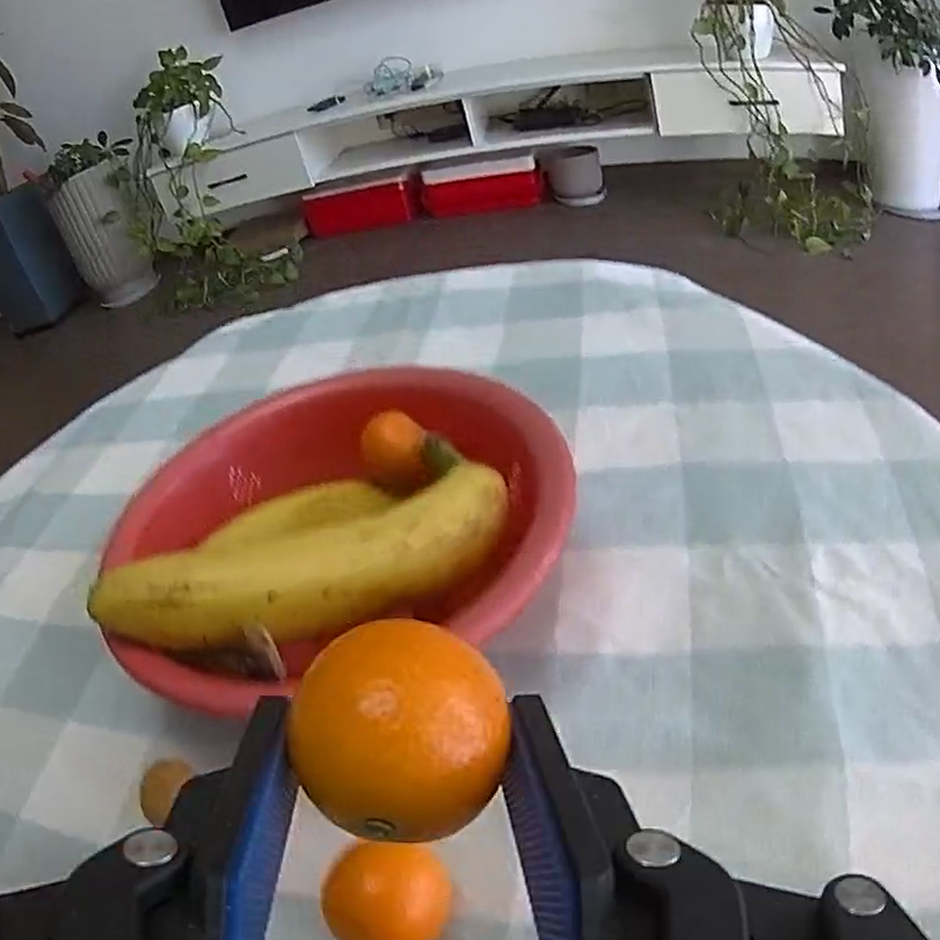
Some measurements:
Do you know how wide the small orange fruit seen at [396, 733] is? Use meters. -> 0.034 m
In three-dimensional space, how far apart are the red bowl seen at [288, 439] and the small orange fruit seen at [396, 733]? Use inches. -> 10.2 in
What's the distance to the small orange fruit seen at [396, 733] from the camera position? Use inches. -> 3.8 in
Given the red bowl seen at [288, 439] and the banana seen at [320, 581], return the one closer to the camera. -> The banana
